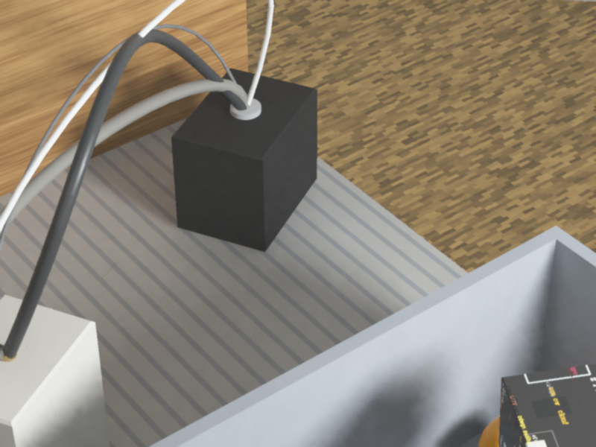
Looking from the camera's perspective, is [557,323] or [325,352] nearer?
[325,352]

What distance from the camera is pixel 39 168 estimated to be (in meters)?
1.46

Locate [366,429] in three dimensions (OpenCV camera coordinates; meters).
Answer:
(0.049, 0.147, 1.098)

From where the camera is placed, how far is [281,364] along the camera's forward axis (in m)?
1.27

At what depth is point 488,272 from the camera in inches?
43.24

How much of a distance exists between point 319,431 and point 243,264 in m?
0.33

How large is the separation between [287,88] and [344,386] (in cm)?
41.7

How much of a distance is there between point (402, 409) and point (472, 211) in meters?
1.81

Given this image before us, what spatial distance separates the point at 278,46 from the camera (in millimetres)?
3352

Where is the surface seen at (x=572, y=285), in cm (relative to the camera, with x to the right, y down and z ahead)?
(20.2, 4.6, 113.3)

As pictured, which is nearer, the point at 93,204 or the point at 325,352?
the point at 325,352

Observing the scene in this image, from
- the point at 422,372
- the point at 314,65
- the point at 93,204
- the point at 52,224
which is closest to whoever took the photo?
the point at 52,224

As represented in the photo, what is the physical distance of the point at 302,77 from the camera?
10.687 ft

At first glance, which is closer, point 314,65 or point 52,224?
point 52,224

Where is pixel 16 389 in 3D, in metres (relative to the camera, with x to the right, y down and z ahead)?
(-0.191, 0.112, 1.043)

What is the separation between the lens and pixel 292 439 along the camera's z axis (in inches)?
41.17

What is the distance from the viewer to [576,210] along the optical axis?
290.5 cm

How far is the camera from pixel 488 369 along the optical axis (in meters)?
1.16

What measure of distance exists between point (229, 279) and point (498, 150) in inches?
69.85

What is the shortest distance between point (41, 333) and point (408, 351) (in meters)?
0.26

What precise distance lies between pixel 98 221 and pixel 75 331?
1.110ft

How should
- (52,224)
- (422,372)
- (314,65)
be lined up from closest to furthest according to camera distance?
(52,224) < (422,372) < (314,65)

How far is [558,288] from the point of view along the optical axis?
1149 mm
